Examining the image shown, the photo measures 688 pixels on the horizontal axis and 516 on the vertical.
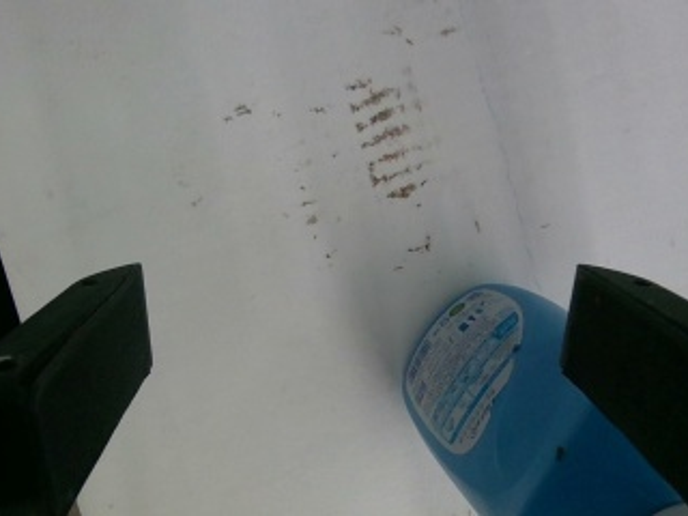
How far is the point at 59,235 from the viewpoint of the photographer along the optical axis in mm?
264

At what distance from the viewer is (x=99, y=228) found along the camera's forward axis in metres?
0.265

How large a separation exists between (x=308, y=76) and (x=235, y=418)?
0.671 feet

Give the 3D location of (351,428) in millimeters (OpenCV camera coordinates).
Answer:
(4, 101, 278)

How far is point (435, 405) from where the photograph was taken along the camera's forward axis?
210 millimetres

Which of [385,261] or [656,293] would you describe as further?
[385,261]

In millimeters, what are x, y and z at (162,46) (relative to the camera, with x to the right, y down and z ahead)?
(-105, -122, 261)

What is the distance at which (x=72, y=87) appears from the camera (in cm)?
25.9

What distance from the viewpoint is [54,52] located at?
258 mm

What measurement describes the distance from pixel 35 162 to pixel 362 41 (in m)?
0.203

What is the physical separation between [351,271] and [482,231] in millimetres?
79

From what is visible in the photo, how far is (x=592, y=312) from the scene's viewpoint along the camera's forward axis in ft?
0.300

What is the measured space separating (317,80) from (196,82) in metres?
0.069

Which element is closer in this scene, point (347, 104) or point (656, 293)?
point (656, 293)

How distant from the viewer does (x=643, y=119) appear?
0.907 ft

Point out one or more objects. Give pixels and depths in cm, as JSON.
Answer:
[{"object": "bottle", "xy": [512, 398], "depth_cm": 17.0}]

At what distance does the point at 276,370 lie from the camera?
274 millimetres

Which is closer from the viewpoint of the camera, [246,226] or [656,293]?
[656,293]
